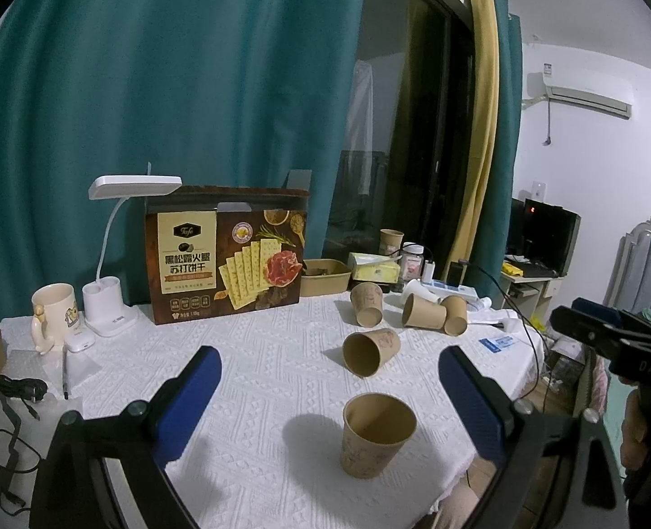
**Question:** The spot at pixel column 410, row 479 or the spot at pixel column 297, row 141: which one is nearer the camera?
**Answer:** Looks like the spot at pixel column 410, row 479.

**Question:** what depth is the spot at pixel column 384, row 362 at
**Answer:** About 0.399 meters from the camera.

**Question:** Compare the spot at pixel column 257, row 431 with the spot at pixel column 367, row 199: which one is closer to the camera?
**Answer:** The nearer one is the spot at pixel column 257, row 431.

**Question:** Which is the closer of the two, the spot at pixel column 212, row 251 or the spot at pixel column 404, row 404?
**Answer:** The spot at pixel column 404, row 404, by the look of it.

